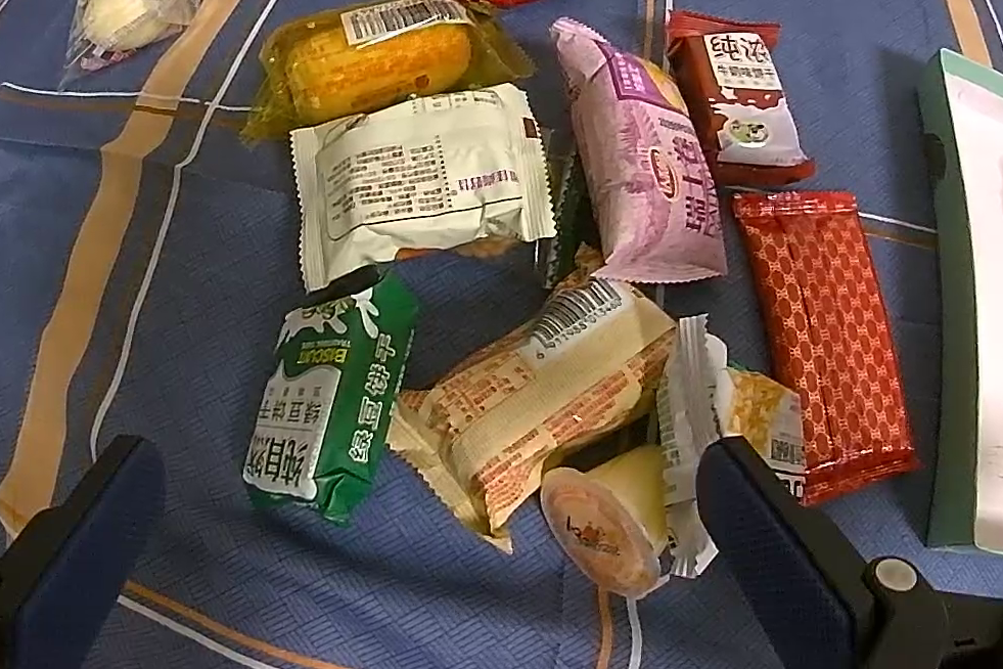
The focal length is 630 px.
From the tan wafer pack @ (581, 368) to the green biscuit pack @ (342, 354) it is seven centimetres.
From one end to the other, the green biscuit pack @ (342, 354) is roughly six centimetres.
